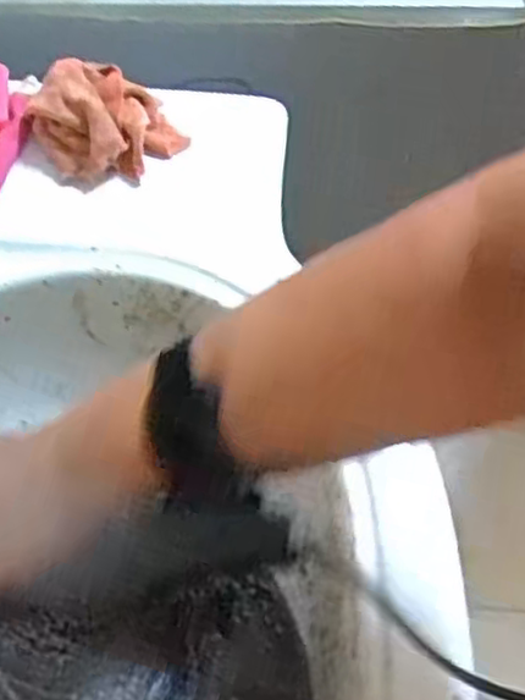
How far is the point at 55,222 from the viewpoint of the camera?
0.574 metres

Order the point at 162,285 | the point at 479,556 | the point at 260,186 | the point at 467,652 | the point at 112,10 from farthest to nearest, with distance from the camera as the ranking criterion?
the point at 479,556, the point at 112,10, the point at 260,186, the point at 162,285, the point at 467,652

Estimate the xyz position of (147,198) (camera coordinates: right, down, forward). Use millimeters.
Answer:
(-84, -110, 585)

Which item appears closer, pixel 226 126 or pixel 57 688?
pixel 57 688

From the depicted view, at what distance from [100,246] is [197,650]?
0.283 m

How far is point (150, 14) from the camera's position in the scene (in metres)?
0.673

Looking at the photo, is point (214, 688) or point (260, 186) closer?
point (214, 688)

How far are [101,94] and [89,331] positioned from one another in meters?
0.175

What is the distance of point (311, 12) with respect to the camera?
0.666 meters

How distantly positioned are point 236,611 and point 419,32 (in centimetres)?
48.7

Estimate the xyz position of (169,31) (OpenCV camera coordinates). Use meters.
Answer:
(-0.080, -0.272, 0.685)

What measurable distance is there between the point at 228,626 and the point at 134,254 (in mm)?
258

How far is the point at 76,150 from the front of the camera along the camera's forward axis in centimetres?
57.7

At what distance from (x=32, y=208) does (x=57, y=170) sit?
3.3cm

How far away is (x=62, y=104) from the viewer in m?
0.572

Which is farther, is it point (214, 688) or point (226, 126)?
point (226, 126)

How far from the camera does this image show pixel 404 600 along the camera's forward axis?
0.446m

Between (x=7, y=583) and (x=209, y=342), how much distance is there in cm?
15.3

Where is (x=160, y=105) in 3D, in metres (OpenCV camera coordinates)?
(-0.078, -0.186, 0.612)

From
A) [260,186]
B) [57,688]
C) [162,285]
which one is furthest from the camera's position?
[260,186]

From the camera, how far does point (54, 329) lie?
0.573 metres

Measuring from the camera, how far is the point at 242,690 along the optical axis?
393 millimetres

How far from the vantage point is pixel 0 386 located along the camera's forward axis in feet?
1.915
